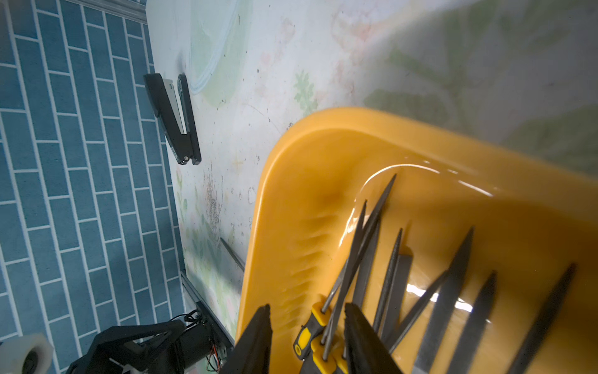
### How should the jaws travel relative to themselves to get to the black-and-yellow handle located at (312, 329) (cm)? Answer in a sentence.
Go 0.8 centimeters to the right, 7.7 centimeters down and 4.2 centimeters forward.

